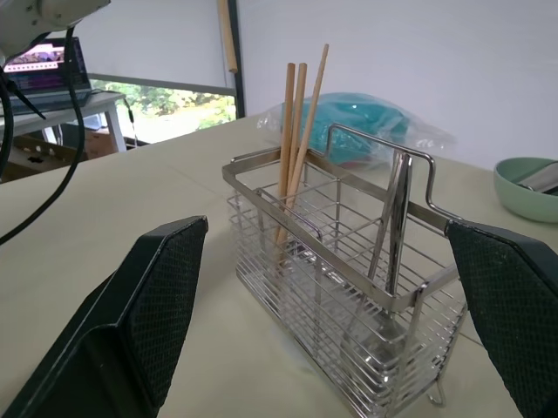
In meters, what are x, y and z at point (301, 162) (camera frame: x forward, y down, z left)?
(0.323, -0.044, -0.025)

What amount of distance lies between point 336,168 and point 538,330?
241mm

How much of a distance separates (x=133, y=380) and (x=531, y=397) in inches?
2.95

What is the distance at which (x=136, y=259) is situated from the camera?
0.069 m

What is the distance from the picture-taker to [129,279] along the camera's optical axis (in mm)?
64

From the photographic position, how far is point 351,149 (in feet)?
2.053

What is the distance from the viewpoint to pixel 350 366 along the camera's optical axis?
25.5cm

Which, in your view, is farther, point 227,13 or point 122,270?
point 227,13

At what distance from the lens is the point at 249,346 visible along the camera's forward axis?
0.306m

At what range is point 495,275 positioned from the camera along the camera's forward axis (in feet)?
0.253

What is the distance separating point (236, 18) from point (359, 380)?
1.166 metres

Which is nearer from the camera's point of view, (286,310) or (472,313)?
(472,313)

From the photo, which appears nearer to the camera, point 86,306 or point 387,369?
point 86,306

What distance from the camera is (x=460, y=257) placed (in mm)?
93

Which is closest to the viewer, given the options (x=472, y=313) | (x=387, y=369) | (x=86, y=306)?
(x=86, y=306)

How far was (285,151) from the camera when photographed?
32.7 cm

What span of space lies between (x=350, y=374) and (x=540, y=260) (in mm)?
221

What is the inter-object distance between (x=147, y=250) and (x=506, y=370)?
0.080 m

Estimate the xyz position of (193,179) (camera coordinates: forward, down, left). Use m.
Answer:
(0.608, -0.051, 0.143)

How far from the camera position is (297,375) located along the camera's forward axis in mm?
280

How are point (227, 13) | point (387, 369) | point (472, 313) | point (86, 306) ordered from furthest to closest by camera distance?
1. point (227, 13)
2. point (387, 369)
3. point (472, 313)
4. point (86, 306)

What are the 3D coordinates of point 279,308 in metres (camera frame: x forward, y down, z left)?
(0.332, 0.096, -0.005)

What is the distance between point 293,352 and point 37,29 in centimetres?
33.4
